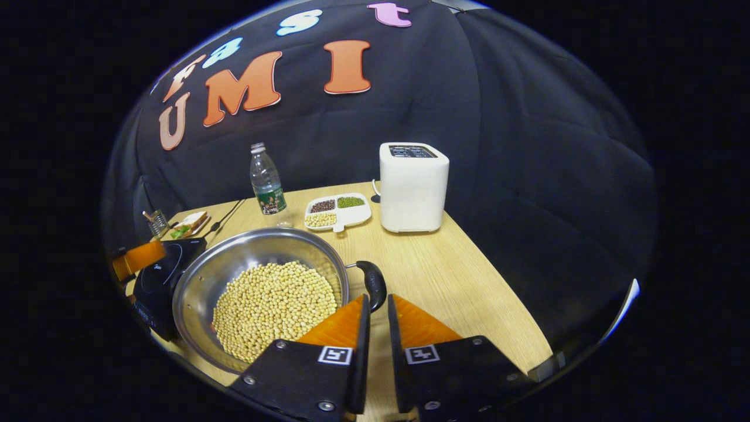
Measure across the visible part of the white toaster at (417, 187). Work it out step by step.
Physical size ≈ 11.3 cm
Endpoints: (380, 187), (446, 187)
Apparent size = 446 - 380 = 66 px
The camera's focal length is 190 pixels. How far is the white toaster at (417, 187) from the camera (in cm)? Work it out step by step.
Distance from the camera = focal length × physical size / apparent size = 190 × 11.3 / 66 = 32.5 cm
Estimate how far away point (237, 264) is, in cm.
23.8
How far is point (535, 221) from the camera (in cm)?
48.3
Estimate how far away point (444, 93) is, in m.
0.532
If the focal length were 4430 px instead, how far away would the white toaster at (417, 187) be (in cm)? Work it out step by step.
Distance from the camera = focal length × physical size / apparent size = 4430 × 11.3 / 66 = 758.5 cm
